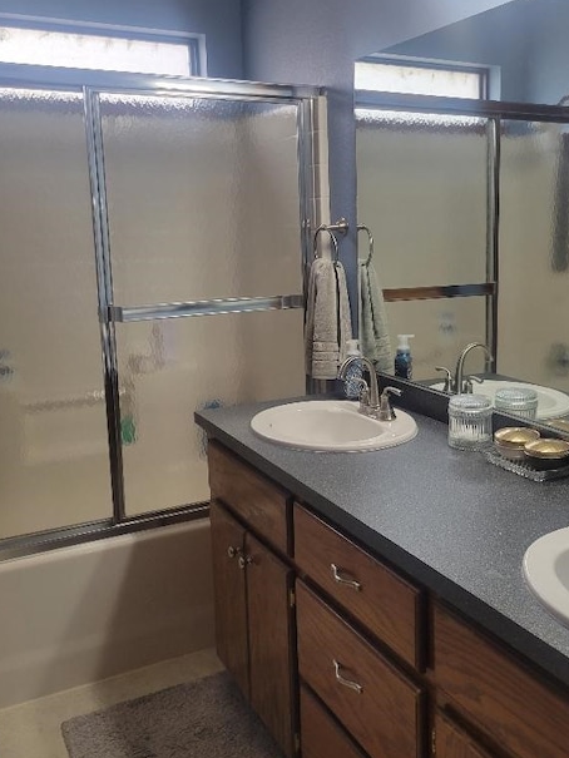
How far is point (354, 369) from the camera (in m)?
2.424
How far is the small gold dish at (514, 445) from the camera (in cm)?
171.9
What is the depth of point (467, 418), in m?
1.883
